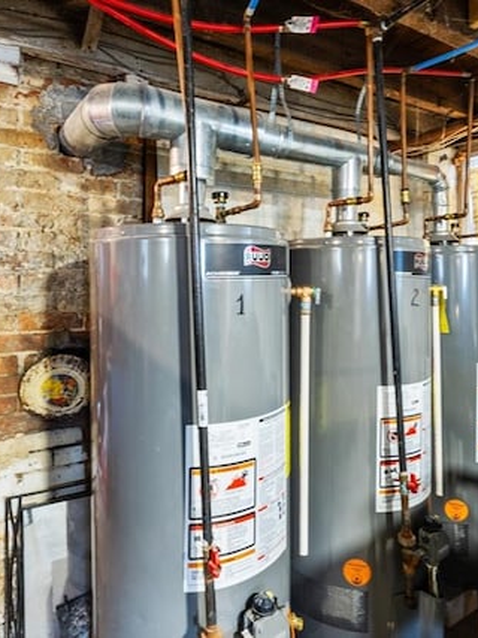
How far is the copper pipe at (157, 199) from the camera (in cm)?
124.0
